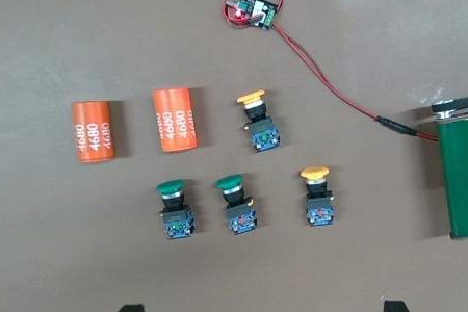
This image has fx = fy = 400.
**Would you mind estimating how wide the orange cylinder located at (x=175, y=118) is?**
Looks like 0.045 meters.

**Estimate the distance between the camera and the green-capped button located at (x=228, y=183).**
Estimated at 0.550 meters.

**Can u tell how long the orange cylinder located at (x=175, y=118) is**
Roughly 0.081 meters at its longest.

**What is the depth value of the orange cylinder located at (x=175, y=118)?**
Around 0.524 meters.

